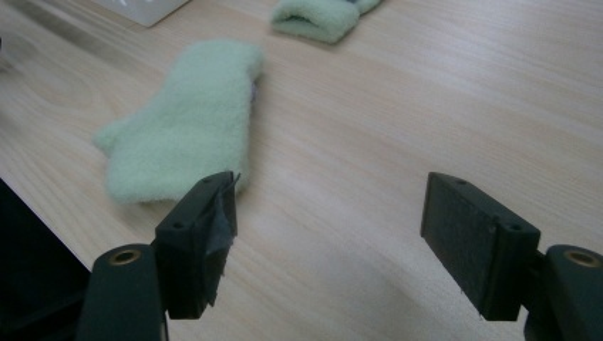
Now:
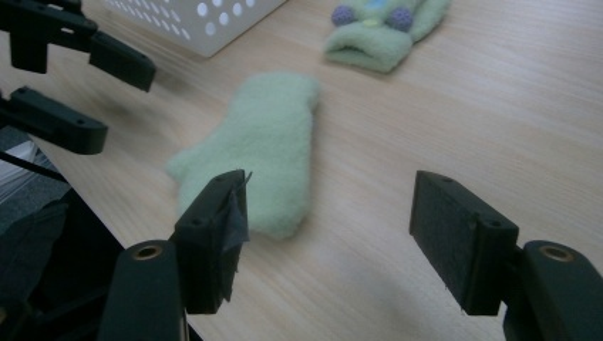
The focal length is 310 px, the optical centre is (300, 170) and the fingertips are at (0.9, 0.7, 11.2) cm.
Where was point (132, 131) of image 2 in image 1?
[58, 101]
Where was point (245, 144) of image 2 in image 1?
[179, 112]
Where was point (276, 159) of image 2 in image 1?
[211, 127]
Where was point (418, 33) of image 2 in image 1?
[366, 4]
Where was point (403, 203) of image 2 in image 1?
[351, 175]
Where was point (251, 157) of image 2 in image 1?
[184, 125]
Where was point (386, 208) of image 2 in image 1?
[331, 178]
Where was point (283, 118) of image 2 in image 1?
[221, 85]
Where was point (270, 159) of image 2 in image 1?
[205, 127]
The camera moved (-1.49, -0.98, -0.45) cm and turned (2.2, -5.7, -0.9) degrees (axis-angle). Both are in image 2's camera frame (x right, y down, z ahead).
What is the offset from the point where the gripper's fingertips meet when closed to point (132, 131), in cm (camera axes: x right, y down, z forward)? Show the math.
Match in image 1: (58, 101)
Lens distortion: small
Without the rotation = (58, 101) rotated by (-2.2, 5.7, 0.9) degrees = (107, 114)
Shift in x = 107 − 132 = -25 px
Pixels from centre = 107 − 300 = -193 px
Depth = (focal length × move right − pixels from centre × move ahead) ÷ shift = (310 × (-1.49) − (-193) × (-0.45)) ÷ (-25) = (-461.9 − 86.85) ÷ (-25) = -548.75 ÷ (-25) = 21.9 cm
Right of the camera = (x − centre x) × depth ÷ focal length = (132 − 300) × 21.9 ÷ 310 = -11.9 cm
Down from the camera = (y − centre y) × depth ÷ focal length = (131 − 170) × 21.9 ÷ 310 = -2.8 cm
Offset = (right, down, depth) − fingertips = (-11.9, -2.8, 21.9) − (0.9, 0.7, 11.2) = (-12.8, -3.5, 10.7) cm
Between the fingers? no
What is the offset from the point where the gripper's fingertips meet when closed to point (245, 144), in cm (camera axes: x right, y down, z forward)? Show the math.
Match in image 1: (179, 112)
Lens distortion: small
Without the rotation = (179, 112) rotated by (-2.2, 5.7, 0.9) degrees = (215, 124)
Shift in x = 215 − 245 = -30 px
Pixels from centre = 215 − 300 = -85 px
Depth = (focal length × move right − pixels from centre × move ahead) ÷ shift = (310 × (-1.49) − (-85) × (-0.45)) ÷ (-30) = (-461.9 − 38.25) ÷ (-30) = -500.15 ÷ (-30) = 16.7 cm
Right of the camera = (x − centre x) × depth ÷ focal length = (245 − 300) × 16.7 ÷ 310 = -3.0 cm
Down from the camera = (y − centre y) × depth ÷ focal length = (144 − 170) × 16.7 ÷ 310 = -1.4 cm
Offset = (right, down, depth) − fingertips = (-3.0, -1.4, 16.7) − (0.9, 0.7, 11.2) = (-3.9, -2.1, 5.5) cm
Between the fingers? no
